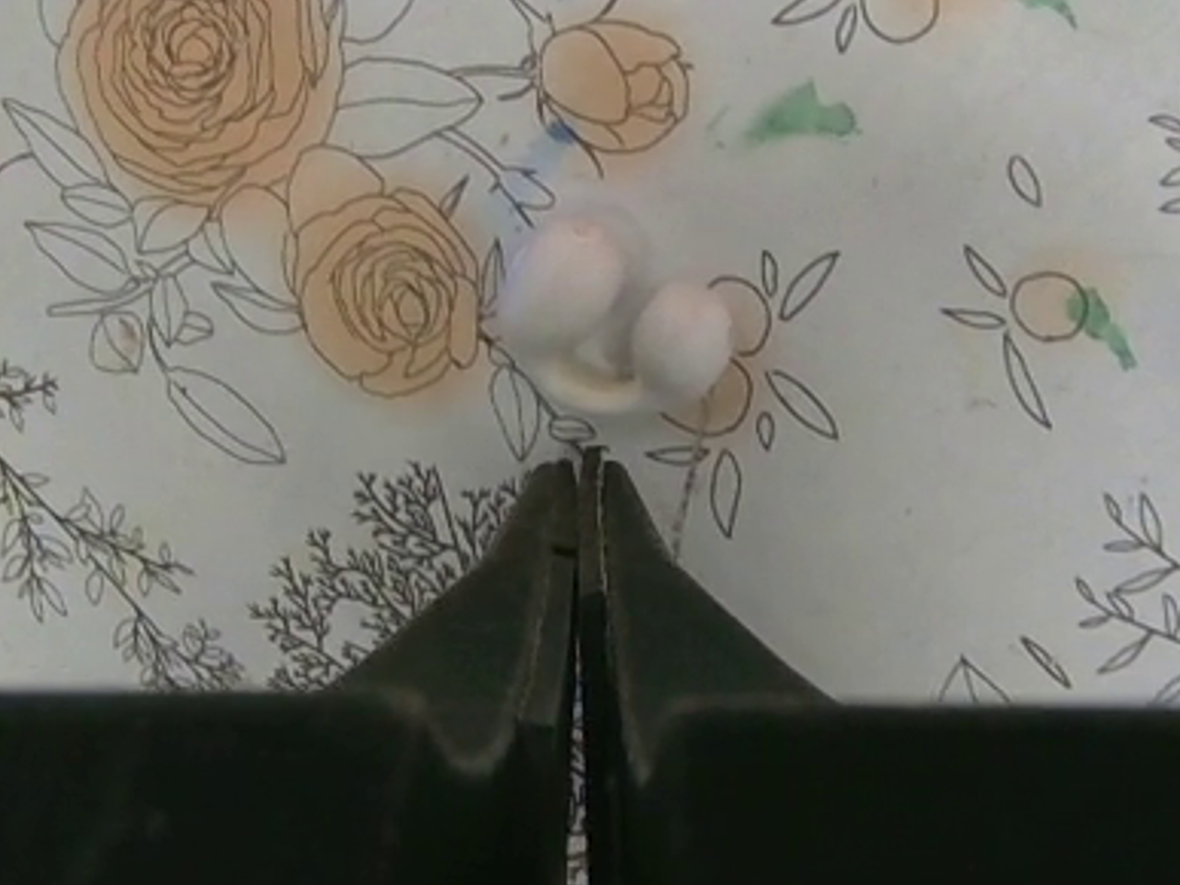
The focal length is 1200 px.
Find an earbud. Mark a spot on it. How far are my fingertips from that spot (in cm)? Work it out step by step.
Where the fingertips would meet: at (581, 491), depth ≈ 14.9 cm
Earbud: at (608, 346), depth ≈ 15.0 cm
Forward = object depth - fingertip depth = 15.0 - 14.9 = 0.1 cm
Right of the fingertips ≈ 0.3 cm
Down from the fingertips ≈ -1.8 cm
Total distance = sqrt(forward^2 + right^2 + down^2) = sqrt(0.1^2 + 0.3^2 + (-1.8)^2) = 1.8 cm
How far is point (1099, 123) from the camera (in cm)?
13.4
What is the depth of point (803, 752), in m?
0.034
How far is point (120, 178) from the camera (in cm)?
16.5
